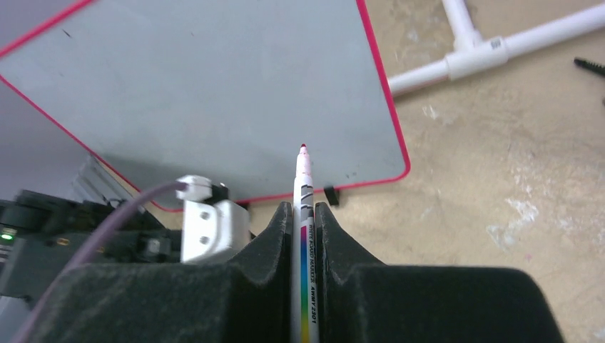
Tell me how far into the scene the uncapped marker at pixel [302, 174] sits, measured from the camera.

0.164 m

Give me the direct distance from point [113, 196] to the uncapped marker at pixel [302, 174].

0.630 m

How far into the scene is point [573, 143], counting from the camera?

0.334 m

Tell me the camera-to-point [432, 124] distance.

0.405 m

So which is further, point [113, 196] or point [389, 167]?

point [113, 196]

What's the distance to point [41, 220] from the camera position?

0.257 m

